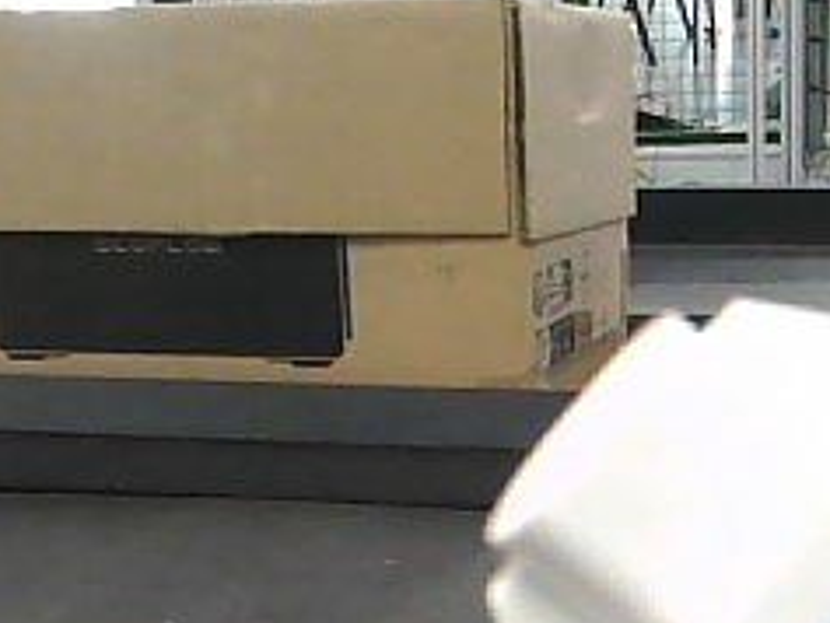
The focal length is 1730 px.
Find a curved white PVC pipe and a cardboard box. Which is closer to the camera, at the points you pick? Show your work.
Curved white PVC pipe: at (758, 463), depth ≈ 9.3 cm
Cardboard box: at (260, 190), depth ≈ 99.4 cm
Compare the depths: 9.3 < 99.4
Closer: curved white PVC pipe
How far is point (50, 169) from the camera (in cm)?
102.2
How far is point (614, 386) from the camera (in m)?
0.106
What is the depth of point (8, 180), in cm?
103.1
